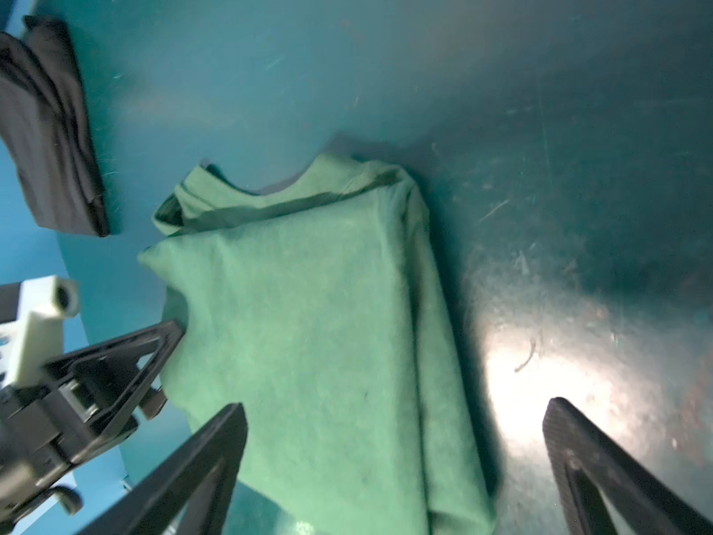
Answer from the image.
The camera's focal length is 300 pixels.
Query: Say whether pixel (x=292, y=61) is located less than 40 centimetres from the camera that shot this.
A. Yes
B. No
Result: A
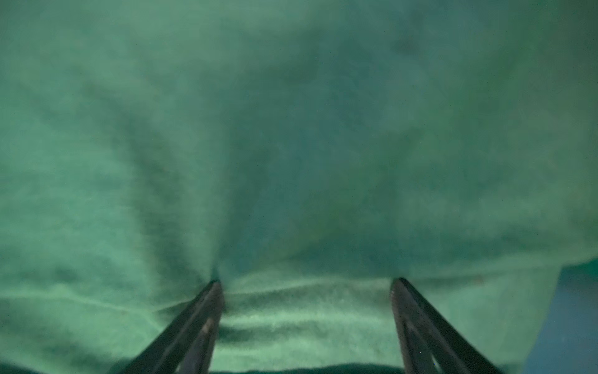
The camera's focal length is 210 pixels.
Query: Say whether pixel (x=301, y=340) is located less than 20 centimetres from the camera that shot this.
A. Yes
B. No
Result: A
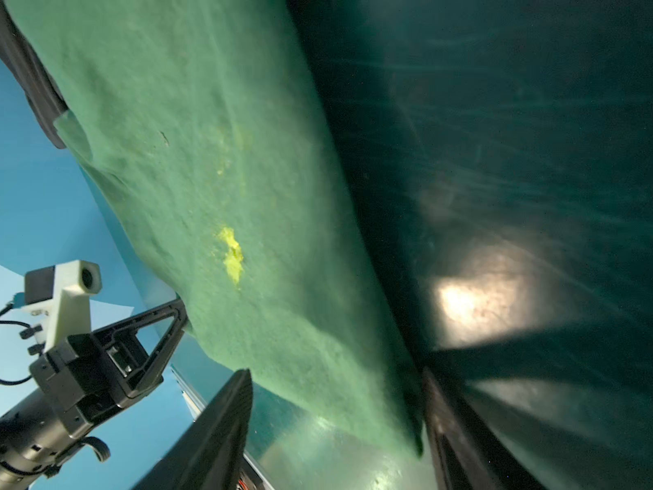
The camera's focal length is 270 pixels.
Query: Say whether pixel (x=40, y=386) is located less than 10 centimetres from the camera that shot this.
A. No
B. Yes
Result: A
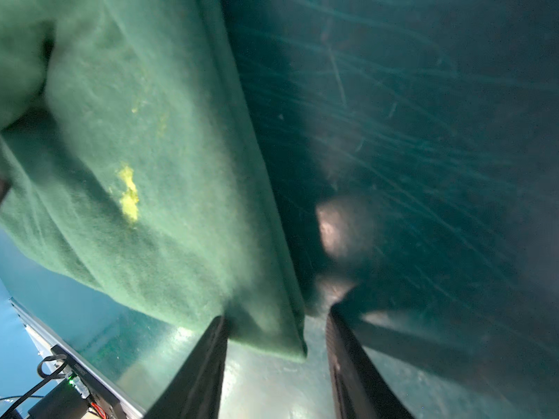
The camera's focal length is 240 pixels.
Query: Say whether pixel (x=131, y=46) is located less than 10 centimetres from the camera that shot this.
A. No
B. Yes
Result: B
